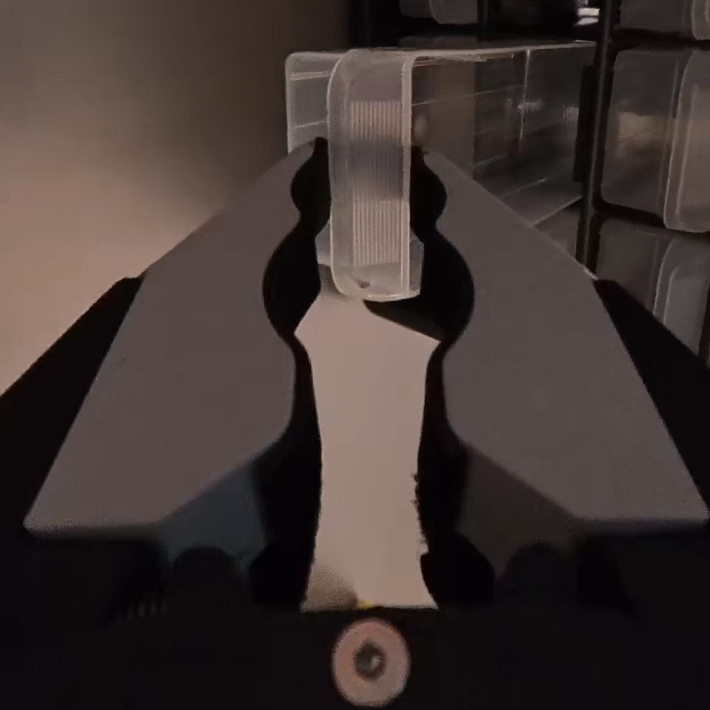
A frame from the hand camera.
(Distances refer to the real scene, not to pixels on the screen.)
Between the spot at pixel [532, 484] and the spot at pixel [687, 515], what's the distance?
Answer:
Around 1.5 centimeters.
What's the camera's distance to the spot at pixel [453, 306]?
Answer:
Around 10.0 centimeters.
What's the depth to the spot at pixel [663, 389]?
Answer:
Around 7.9 centimeters.
